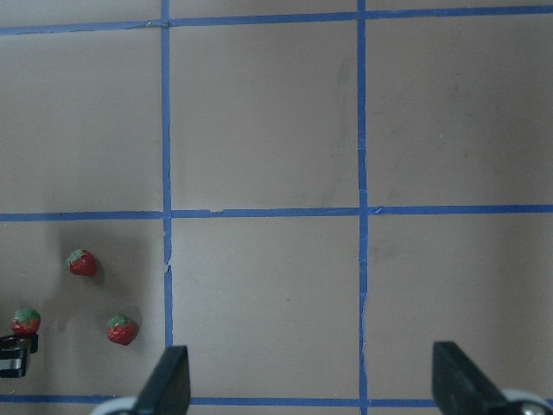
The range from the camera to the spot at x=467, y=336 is 485 millimetres.
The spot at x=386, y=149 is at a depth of 491 millimetres.
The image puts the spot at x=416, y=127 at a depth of 489 millimetres.
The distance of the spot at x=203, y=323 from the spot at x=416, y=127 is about 358 millimetres.
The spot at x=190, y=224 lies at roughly 504 millimetres from the camera.
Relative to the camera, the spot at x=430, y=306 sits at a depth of 488 millimetres.
